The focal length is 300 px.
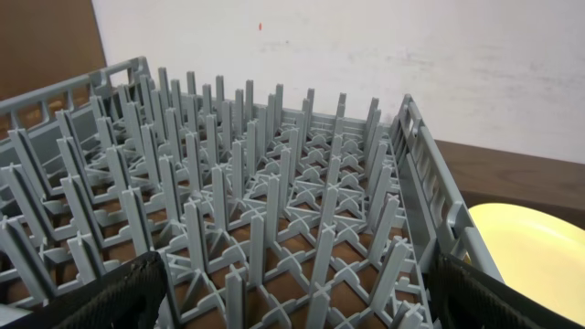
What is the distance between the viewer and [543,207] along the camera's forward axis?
0.42 meters

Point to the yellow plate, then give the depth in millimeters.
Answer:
[536, 251], 338 millimeters

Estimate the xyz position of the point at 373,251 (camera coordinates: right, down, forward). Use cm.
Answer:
(7.5, 8.3, 28.5)

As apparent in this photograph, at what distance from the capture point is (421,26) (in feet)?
1.62

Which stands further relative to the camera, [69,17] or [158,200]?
[69,17]

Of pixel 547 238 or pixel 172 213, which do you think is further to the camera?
pixel 547 238

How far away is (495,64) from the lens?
0.50m

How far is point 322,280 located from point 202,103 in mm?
402

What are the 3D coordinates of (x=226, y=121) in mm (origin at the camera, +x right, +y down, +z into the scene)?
(-102, -65, 441)

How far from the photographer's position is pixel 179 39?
23.05 inches

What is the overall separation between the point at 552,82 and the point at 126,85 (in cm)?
72.5

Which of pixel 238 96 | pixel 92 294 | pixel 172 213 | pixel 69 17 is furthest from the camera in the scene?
pixel 69 17

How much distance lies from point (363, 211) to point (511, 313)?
0.964ft

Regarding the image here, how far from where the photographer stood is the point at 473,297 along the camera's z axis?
0.07m

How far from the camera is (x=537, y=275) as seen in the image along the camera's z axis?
31.0 cm

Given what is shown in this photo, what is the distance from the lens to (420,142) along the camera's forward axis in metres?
0.37

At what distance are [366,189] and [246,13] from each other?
388mm

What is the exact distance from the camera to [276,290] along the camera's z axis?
0.854 feet
